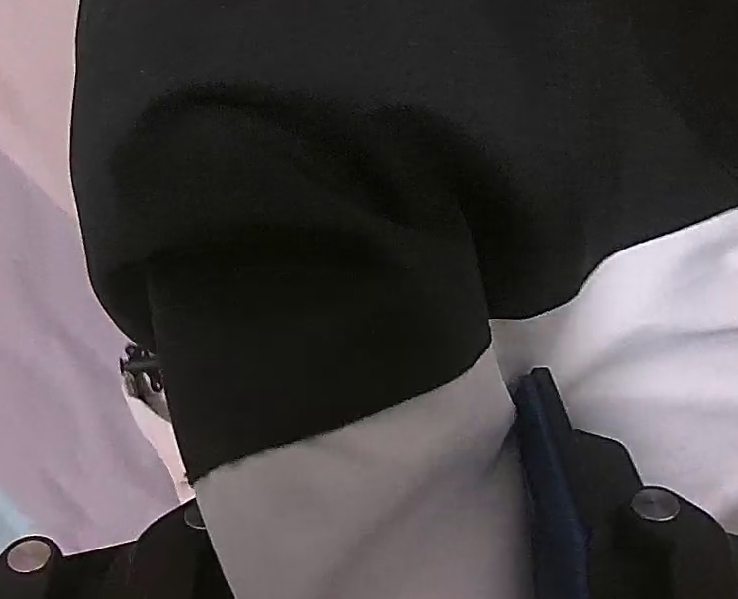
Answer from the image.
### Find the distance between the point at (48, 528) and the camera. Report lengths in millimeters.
I'd say 266mm.

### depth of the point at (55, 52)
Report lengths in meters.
The point at (55, 52) sits about 0.344m away.

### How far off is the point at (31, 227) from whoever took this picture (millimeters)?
It's roughly 319mm from the lens.

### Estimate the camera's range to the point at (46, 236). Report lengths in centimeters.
That's 31.8cm.

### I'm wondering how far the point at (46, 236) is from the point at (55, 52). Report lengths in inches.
Just about 5.1in.

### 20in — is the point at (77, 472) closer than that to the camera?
Yes

